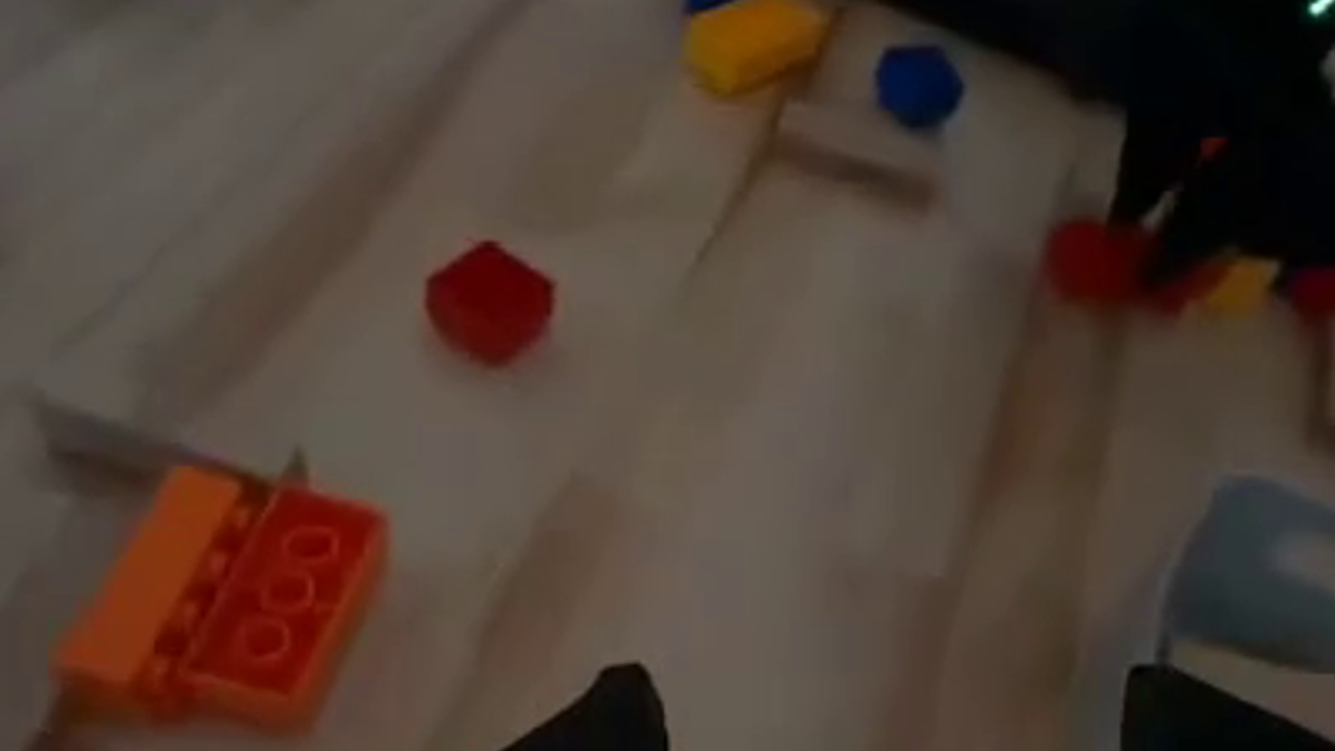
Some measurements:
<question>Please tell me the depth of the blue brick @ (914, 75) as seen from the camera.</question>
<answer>0.52m</answer>
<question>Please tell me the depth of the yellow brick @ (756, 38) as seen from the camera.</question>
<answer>0.50m</answer>
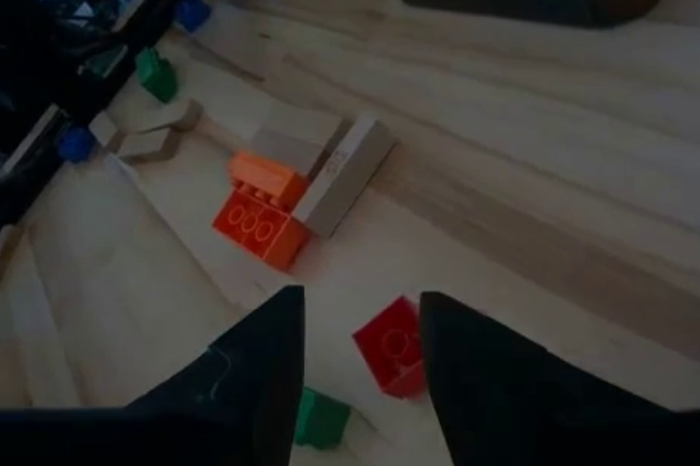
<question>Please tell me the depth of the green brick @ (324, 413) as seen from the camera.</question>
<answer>0.23m</answer>
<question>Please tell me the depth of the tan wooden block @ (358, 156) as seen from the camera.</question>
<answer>0.29m</answer>
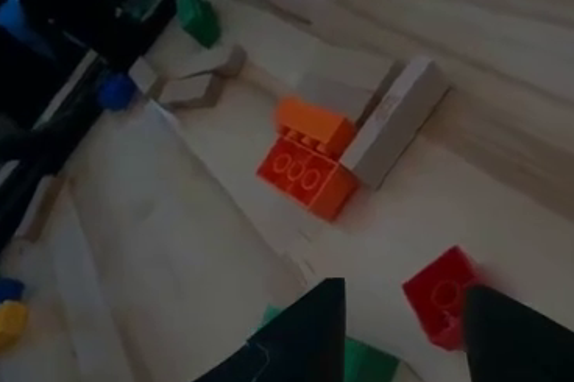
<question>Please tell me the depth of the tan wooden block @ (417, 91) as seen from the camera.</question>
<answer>0.28m</answer>
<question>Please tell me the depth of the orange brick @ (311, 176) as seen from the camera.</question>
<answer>0.30m</answer>
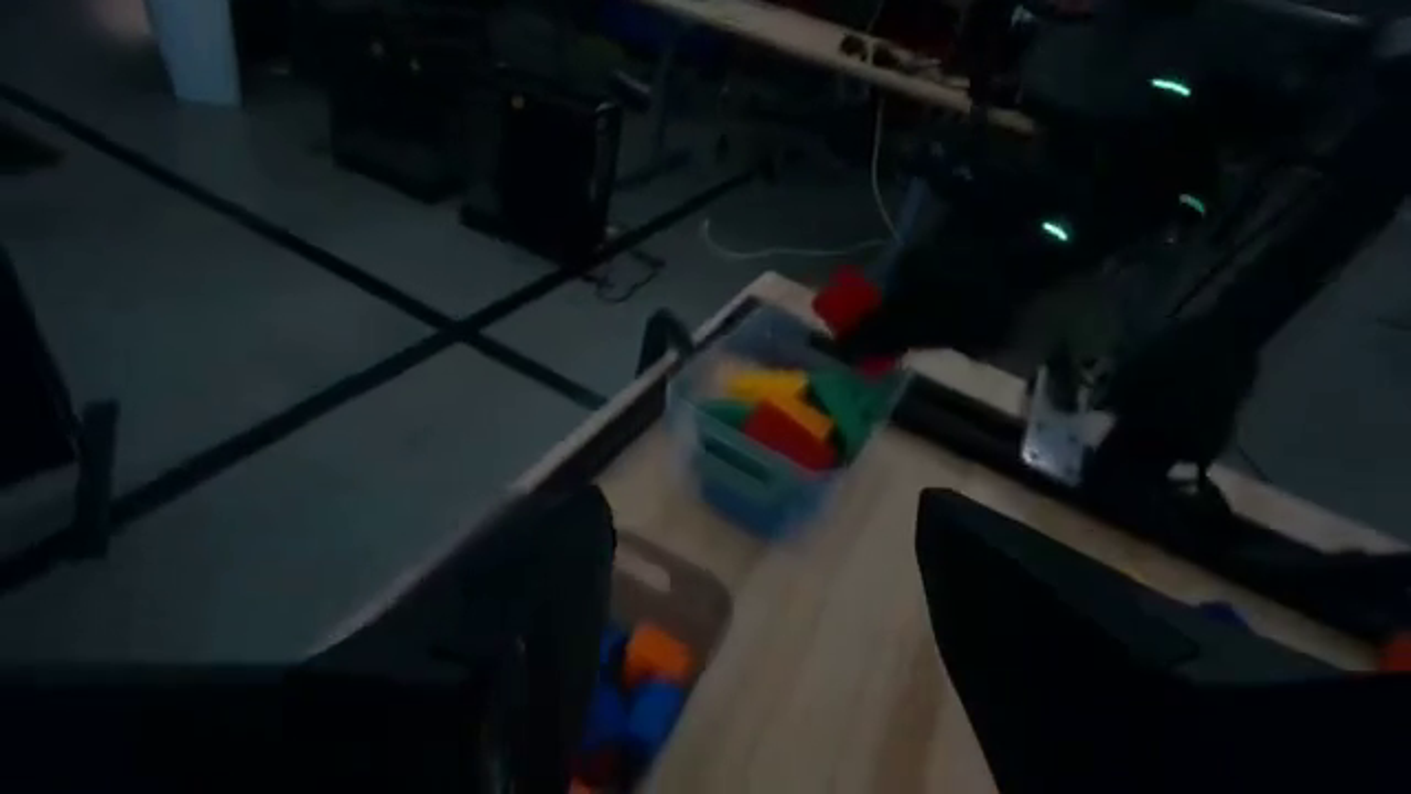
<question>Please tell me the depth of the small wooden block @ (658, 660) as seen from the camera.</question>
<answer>0.38m</answer>
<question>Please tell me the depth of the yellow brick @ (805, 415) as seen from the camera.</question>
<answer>0.54m</answer>
